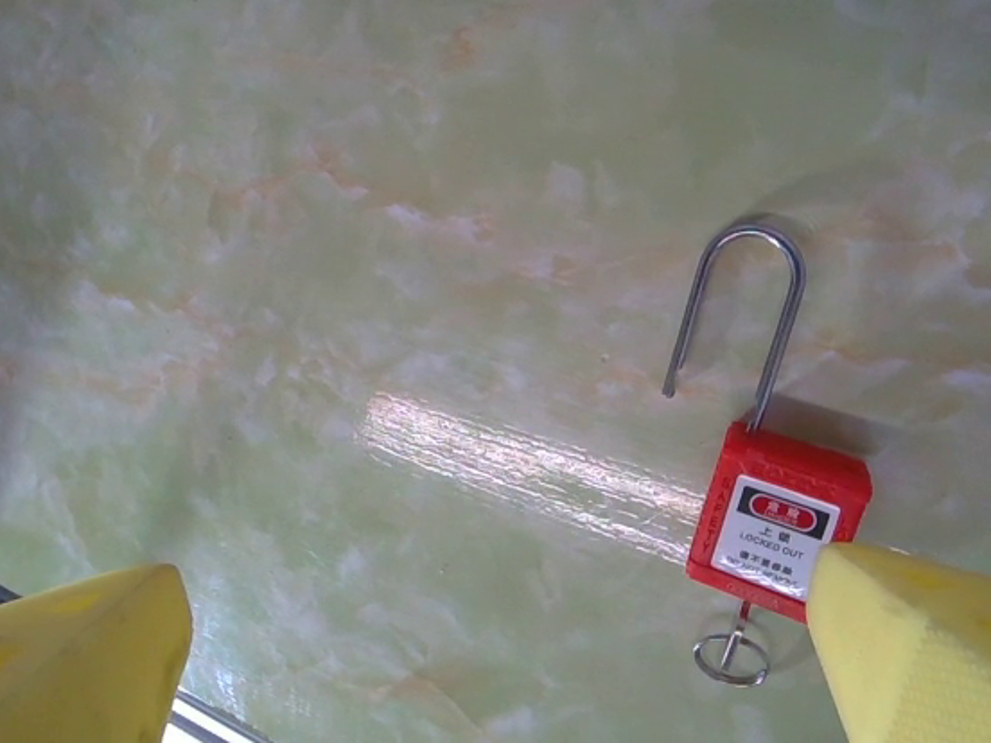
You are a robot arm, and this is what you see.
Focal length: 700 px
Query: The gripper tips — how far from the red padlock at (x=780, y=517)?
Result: approx. 129 mm
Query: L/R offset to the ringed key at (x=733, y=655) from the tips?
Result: right 80 mm
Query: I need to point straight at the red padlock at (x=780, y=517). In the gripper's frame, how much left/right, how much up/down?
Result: right 80 mm, down 60 mm
